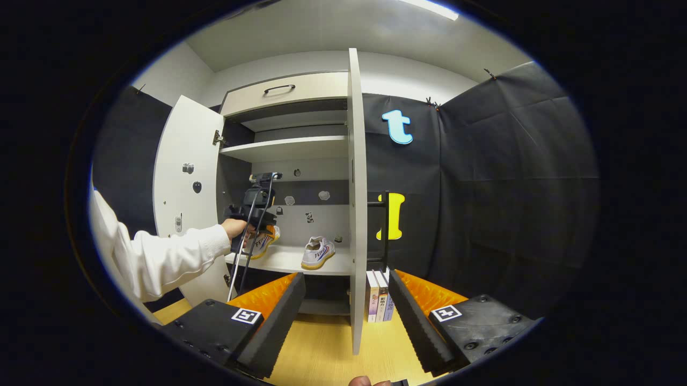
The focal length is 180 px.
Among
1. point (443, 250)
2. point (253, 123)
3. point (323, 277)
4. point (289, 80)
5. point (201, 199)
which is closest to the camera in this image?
point (201, 199)

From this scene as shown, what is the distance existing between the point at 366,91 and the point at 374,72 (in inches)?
11.27

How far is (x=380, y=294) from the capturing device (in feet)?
1.756

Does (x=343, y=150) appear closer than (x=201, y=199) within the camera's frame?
No

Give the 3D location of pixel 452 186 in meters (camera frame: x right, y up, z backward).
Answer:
(0.682, 0.031, -0.912)

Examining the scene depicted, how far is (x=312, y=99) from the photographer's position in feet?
1.600

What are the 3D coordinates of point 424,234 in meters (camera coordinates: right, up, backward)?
(0.537, -0.320, -1.000)

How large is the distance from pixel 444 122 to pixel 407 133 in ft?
1.057

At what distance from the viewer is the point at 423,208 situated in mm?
1001

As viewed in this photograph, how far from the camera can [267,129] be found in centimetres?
73.7

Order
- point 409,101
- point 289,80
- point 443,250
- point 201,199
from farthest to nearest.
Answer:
point 409,101, point 443,250, point 289,80, point 201,199

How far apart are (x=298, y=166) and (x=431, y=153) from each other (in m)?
0.844

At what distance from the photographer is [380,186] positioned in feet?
3.266

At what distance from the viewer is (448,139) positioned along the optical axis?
0.940m

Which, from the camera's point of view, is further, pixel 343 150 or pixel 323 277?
pixel 323 277

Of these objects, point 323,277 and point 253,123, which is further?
point 323,277

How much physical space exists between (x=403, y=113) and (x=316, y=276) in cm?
124.1

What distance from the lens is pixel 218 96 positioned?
1.008 meters

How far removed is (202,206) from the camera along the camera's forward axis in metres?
0.402

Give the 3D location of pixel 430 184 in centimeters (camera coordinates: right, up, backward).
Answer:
(57.2, 5.2, -100.4)

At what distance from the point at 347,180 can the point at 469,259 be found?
2.794 feet

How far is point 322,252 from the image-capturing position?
0.543 metres

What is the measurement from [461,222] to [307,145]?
938 millimetres
